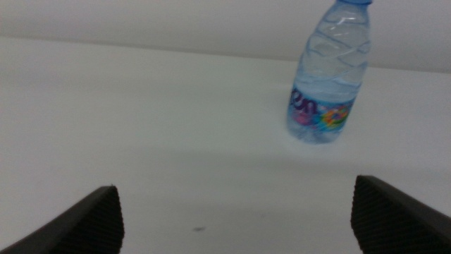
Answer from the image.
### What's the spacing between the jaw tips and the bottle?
The gap from the gripper tips to the bottle is around 0.220 m.

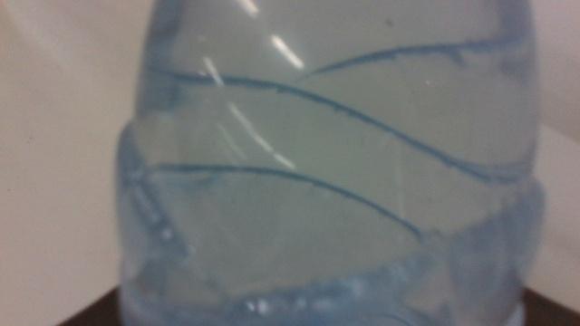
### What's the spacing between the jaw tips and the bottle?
The gap from the gripper tips to the bottle is around 0.089 m.

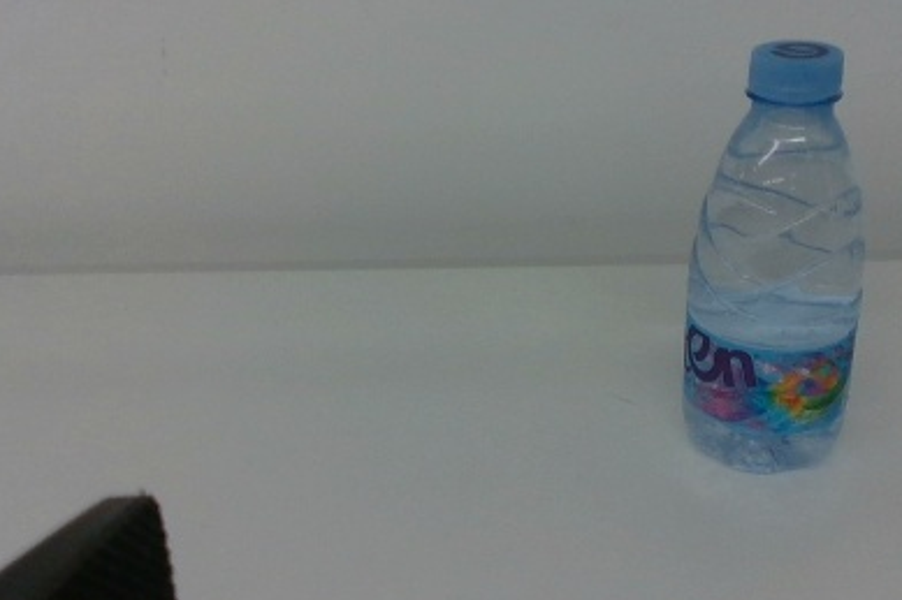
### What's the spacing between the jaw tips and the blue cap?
The gap from the gripper tips to the blue cap is around 0.279 m.

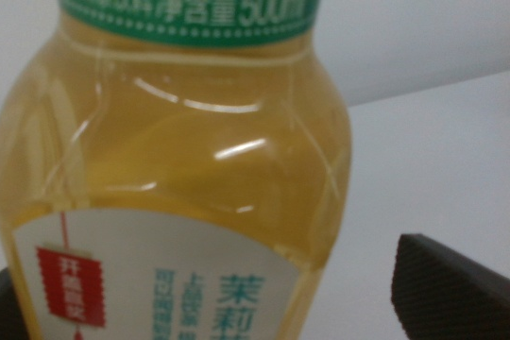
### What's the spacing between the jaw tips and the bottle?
The gap from the gripper tips to the bottle is around 0.184 m.

